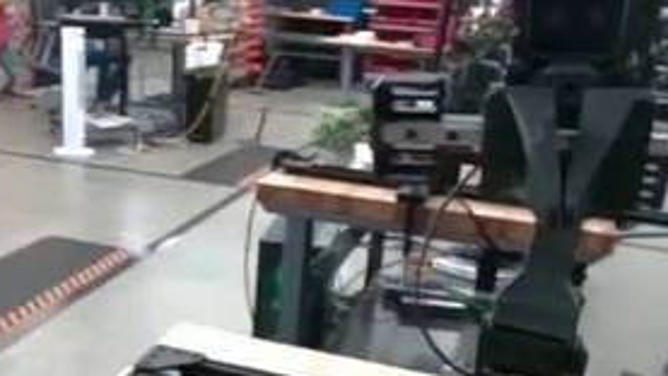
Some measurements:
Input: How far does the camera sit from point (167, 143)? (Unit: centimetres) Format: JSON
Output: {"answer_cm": 593.9}
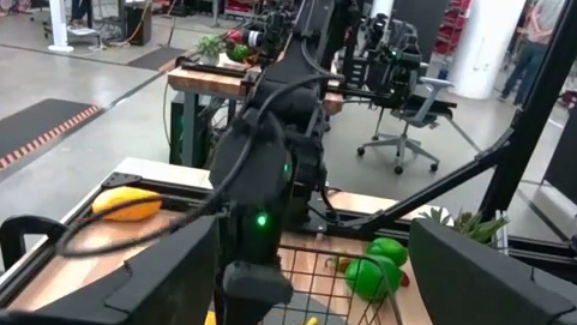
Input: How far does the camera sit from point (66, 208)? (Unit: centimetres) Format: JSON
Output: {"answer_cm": 207.7}
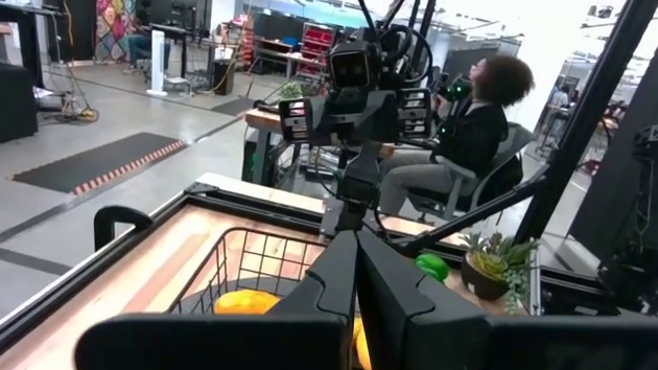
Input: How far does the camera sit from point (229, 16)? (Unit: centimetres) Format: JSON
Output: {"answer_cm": 515.5}
